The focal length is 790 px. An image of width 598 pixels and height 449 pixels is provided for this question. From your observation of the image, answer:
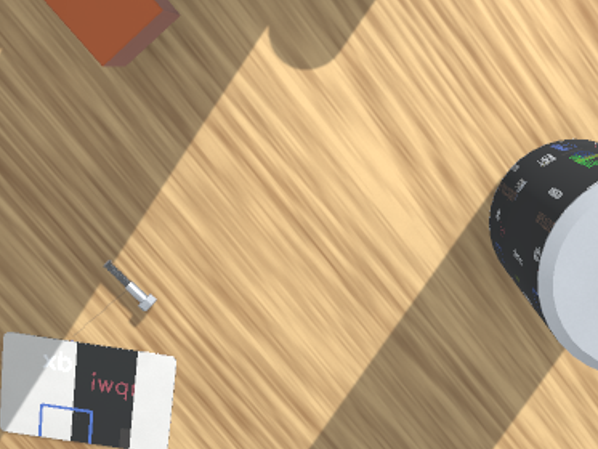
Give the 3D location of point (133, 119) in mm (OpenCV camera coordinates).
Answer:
(-75, -48, 370)

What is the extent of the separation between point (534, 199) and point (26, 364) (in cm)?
25.9

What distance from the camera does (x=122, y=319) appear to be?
1.278 ft

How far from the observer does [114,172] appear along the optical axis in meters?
0.375

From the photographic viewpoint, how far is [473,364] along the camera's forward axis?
382 millimetres

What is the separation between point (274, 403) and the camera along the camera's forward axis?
393mm

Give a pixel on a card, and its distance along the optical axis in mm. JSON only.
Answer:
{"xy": [87, 393], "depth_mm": 397}

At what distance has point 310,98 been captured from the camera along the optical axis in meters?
0.362

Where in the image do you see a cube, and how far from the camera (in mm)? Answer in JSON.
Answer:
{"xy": [111, 5], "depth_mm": 327}

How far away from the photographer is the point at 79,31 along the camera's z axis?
0.330 m

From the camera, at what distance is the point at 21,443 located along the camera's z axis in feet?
1.333

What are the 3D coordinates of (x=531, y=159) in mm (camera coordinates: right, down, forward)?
(101, -28, 342)

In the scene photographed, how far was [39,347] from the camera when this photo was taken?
1.293 feet

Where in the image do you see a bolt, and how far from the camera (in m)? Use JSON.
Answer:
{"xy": [132, 287], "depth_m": 0.379}
